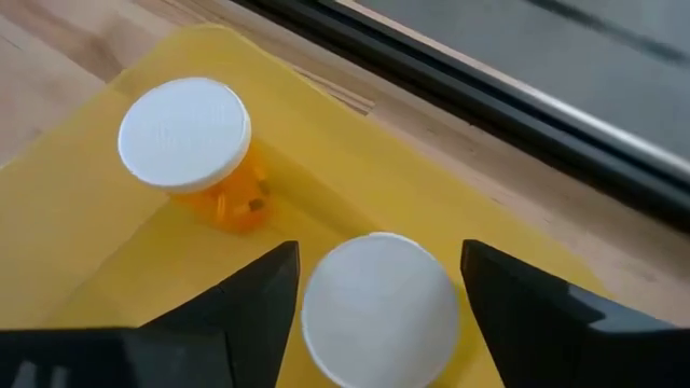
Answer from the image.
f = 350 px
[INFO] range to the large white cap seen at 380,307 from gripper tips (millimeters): 21
